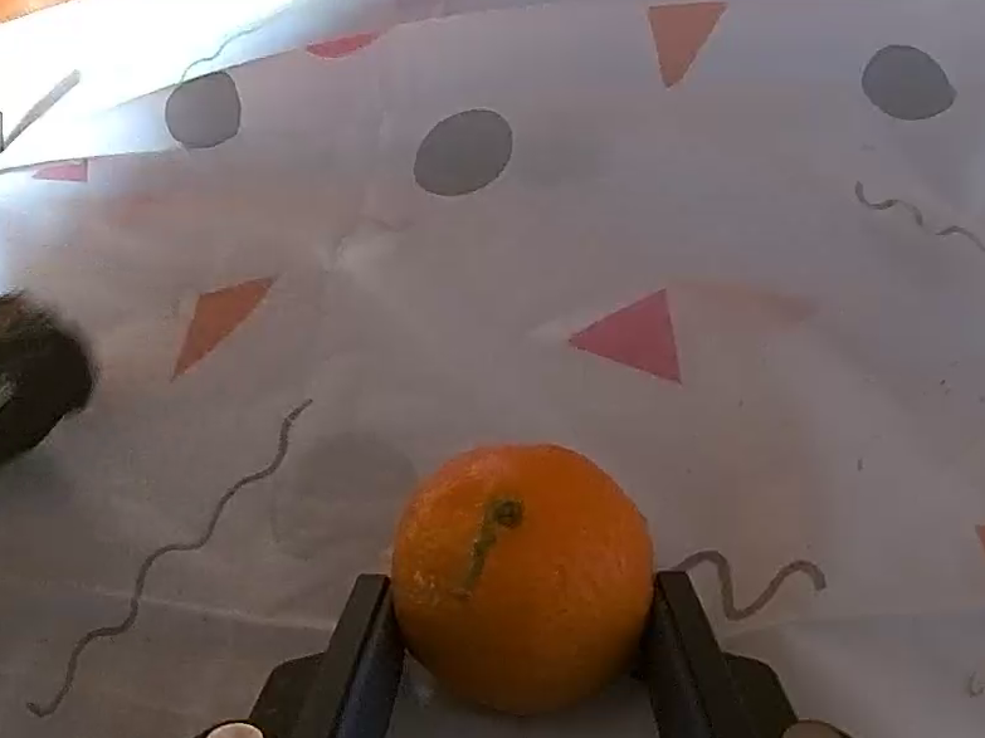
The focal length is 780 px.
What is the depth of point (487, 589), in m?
0.10
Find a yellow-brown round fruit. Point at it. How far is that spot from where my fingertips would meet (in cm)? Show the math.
Where the fingertips would meet: at (526, 601), depth: about 12.9 cm
Yellow-brown round fruit: at (520, 557), depth: about 10.1 cm
Forward = object depth - fingertip depth = 10.1 - 12.9 = -2.8 cm
Right of the fingertips: about -0.1 cm
Down from the fingertips: about -1.4 cm
Total distance = sqrt(forward^2 + right^2 + down^2) = sqrt((-2.8)^2 + (-0.1)^2 + (-1.4)^2) = 3.1 cm
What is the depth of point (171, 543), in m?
0.14
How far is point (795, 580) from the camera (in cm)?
12.2
